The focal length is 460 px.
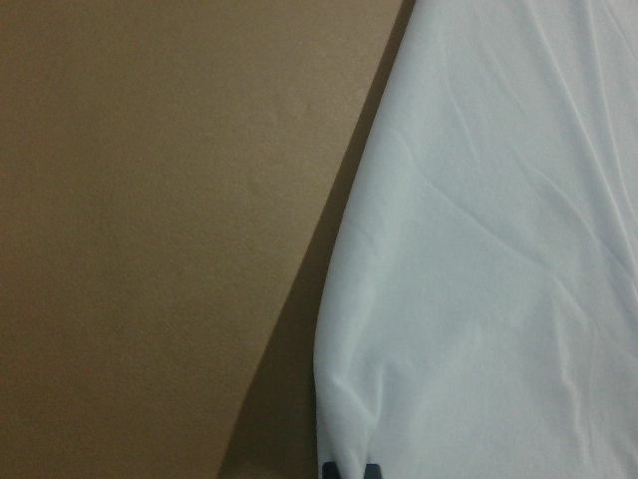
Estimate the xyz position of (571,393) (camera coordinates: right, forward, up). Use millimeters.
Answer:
(150, 275, -90)

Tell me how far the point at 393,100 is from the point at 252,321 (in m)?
0.116

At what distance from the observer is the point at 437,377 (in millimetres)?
206

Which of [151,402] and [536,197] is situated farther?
[536,197]

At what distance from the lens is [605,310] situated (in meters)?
0.309

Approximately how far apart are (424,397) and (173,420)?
108 mm

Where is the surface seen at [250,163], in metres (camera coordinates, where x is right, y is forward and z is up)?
(-0.024, 0.163, 0.028)

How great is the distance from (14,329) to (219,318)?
5.6 centimetres

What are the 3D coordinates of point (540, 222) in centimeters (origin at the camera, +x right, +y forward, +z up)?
(12.8, 26.9, 1.2)

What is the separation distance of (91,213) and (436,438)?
166 mm

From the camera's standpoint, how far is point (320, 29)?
0.186 meters

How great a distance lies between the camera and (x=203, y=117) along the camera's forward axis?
154 mm

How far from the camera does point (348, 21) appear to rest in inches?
7.68

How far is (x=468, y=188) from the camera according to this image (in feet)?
0.759

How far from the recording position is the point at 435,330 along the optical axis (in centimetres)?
20.8

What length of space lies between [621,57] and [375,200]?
11.61 inches

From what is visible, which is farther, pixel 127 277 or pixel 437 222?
pixel 437 222

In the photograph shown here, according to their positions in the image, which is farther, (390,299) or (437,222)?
(437,222)

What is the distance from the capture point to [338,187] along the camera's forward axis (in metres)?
0.185

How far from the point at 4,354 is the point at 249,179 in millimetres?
88

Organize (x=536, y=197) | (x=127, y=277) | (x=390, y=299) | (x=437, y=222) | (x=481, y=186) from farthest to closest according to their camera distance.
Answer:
(x=536, y=197), (x=481, y=186), (x=437, y=222), (x=390, y=299), (x=127, y=277)

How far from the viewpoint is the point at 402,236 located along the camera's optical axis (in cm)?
20.1

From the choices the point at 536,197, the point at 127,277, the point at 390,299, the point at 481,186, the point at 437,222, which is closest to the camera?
the point at 127,277
